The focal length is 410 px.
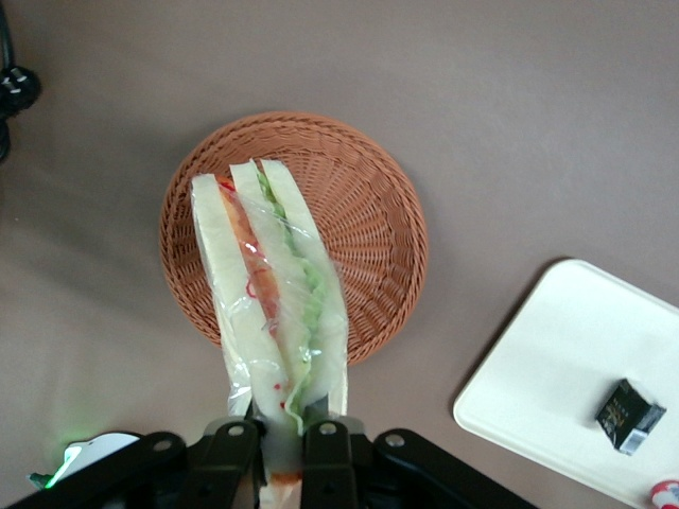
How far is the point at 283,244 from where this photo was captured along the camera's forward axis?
183mm

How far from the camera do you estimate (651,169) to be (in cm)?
44.0

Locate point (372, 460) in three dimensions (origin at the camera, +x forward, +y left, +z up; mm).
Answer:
(109, -8, -53)

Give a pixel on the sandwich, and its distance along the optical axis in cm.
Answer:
(270, 287), 16.6 cm

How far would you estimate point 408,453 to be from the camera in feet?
0.340

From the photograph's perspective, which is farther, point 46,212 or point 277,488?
point 46,212

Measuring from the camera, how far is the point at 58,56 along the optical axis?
45.1 centimetres

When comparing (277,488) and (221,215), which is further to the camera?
(221,215)

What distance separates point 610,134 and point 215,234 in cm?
43.8

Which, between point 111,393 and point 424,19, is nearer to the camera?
point 424,19

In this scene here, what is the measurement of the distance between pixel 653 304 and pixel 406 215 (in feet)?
1.061

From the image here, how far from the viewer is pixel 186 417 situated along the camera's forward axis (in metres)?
0.593

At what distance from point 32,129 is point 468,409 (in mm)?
642

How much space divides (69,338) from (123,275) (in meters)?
0.136

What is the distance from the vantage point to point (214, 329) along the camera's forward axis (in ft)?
1.582

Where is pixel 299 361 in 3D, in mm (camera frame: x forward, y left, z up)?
(148, 15, -36)

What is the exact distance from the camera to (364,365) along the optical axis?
0.542m

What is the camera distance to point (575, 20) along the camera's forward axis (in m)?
0.403
